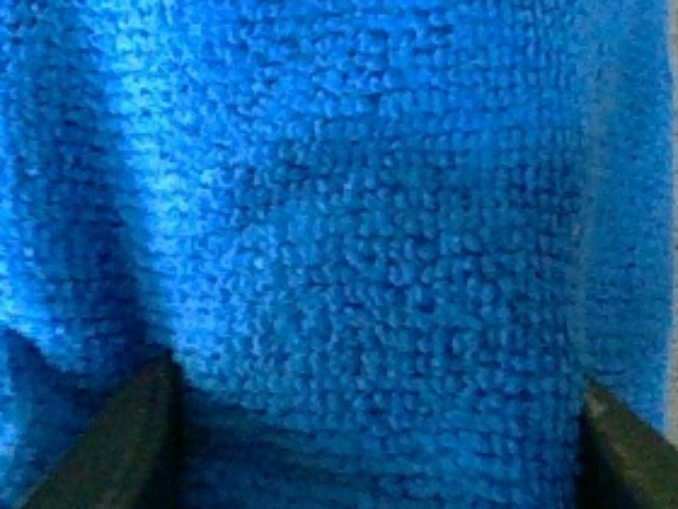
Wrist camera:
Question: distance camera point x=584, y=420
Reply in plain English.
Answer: Point x=584, y=420 sits 88 mm from the camera.

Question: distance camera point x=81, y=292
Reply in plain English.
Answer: Point x=81, y=292 sits 97 mm from the camera.

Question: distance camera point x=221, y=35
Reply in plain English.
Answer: Point x=221, y=35 sits 92 mm from the camera.

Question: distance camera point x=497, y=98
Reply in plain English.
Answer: Point x=497, y=98 sits 89 mm from the camera.

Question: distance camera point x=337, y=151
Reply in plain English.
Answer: Point x=337, y=151 sits 88 mm from the camera.

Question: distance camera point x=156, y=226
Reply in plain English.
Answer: Point x=156, y=226 sits 95 mm from the camera.

